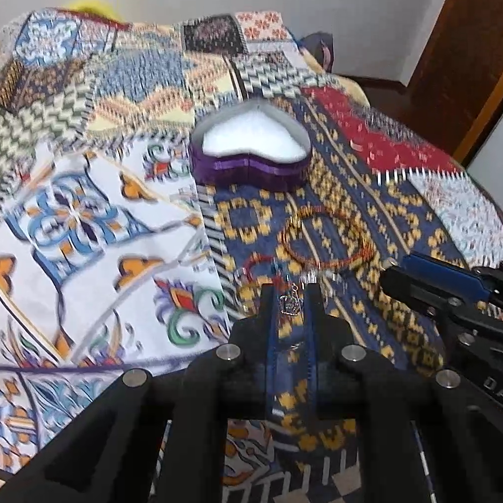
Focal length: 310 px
Distance from the purple heart-shaped box at (276, 175) to the patchwork bedspread at (86, 260)?
=> 148 mm
Is the purple heart-shaped box's width under 230 mm? Answer yes or no.
=> Yes.
